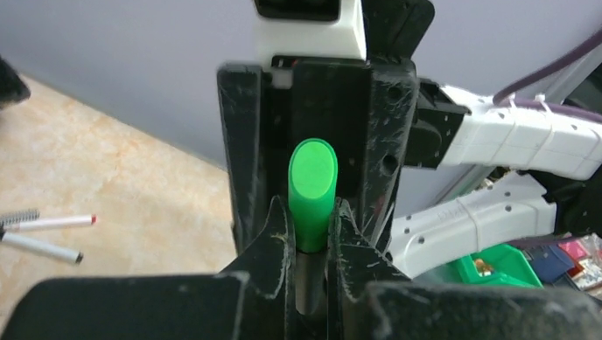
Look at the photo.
Prompt: Tell me the distance between the camera and point x=302, y=96.
Response: Approx. 18.9 centimetres

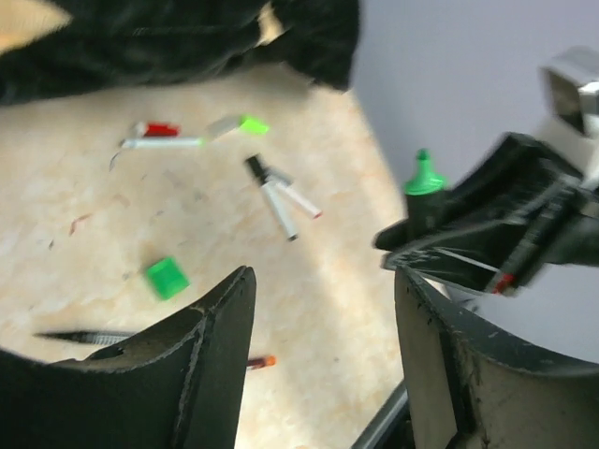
Prompt: Tell me the distance between the camera and point x=339, y=73.
Response: Approx. 45.4 centimetres

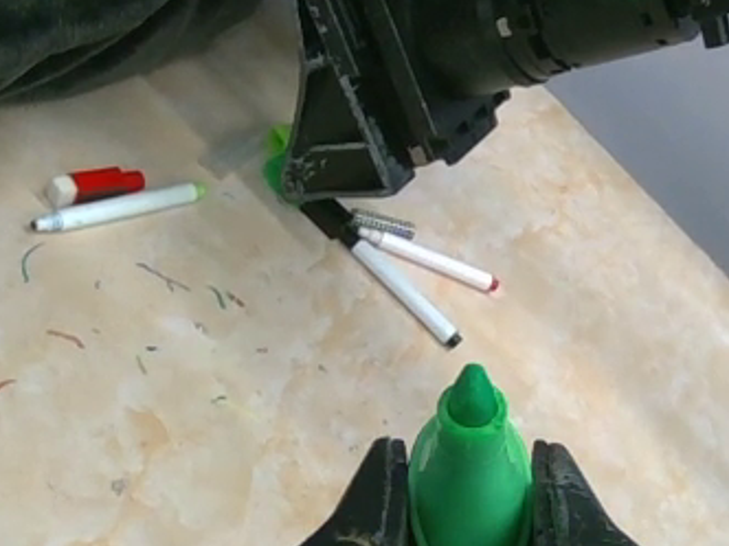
Prompt: Tell me the distance between the camera and point x=1, y=257.
Response: Approx. 39.5 centimetres

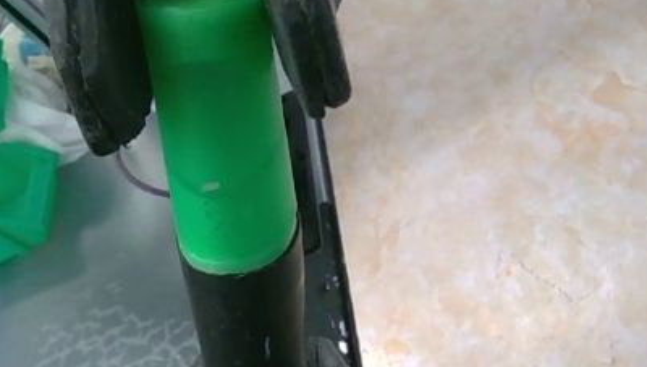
Prompt: Tell me the distance between the camera and point x=617, y=138.
Response: Approx. 53.0 centimetres

